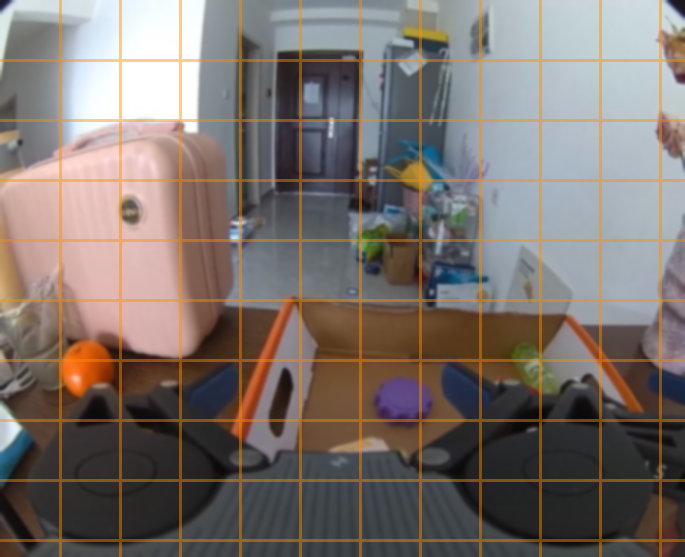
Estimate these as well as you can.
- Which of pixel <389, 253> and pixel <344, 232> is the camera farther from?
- Pixel <344, 232>
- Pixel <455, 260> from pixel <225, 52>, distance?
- 265.6 cm
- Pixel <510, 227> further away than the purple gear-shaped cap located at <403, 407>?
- Yes
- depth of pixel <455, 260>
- 185.1 cm
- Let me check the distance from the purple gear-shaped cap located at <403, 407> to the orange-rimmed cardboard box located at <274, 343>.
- 12.5 cm
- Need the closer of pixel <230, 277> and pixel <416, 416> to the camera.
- Pixel <416, 416>
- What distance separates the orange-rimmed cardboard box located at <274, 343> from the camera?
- 25.8 cm
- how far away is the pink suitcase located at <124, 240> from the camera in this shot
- 24.1 cm
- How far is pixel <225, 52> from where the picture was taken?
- 221.5 cm
